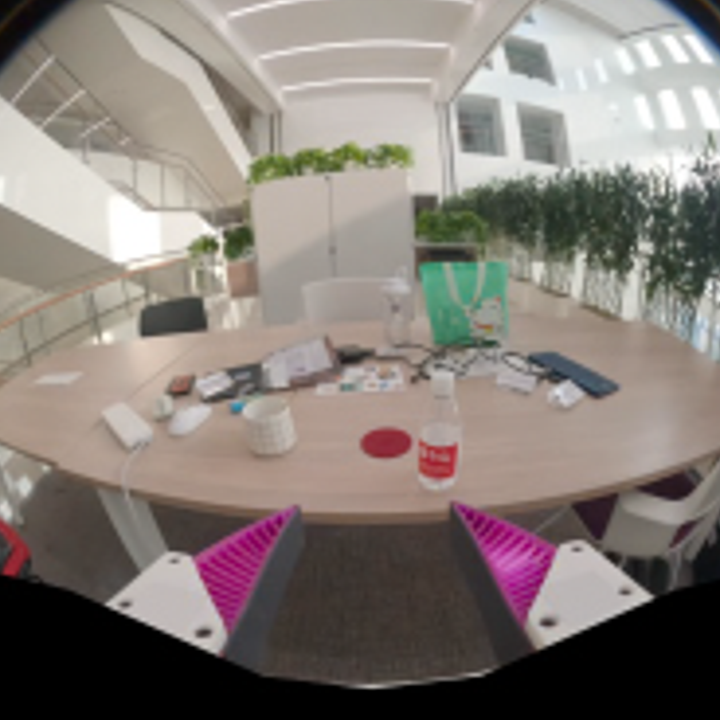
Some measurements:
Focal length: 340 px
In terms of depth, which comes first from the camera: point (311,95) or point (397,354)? It looks like point (397,354) is nearer.
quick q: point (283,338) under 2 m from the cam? yes
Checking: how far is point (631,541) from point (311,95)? About 7.8 m.
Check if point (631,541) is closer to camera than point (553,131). yes
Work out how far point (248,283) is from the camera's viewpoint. Somewhere near 3.3 m.
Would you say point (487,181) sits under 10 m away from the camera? yes
